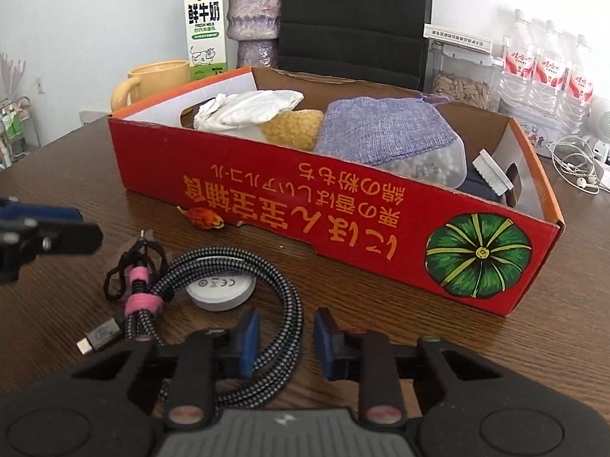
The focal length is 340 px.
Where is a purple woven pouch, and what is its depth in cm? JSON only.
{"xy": [367, 131], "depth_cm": 21.1}
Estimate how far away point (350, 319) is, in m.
0.174
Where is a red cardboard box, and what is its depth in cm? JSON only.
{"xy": [476, 252], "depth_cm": 15.7}
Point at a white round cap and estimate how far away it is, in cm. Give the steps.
Position in the image: (219, 292)
Edges: (191, 299), (254, 285)
Size in the image = √((254 - 191)² + (299 - 285)²) = 65 px
Physical size ≈ 3.2 cm
Distance = focal length · physical size / size in the image = 340 · 3.2 / 65 = 16.7 cm
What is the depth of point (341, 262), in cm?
20.9
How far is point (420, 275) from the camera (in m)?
0.183
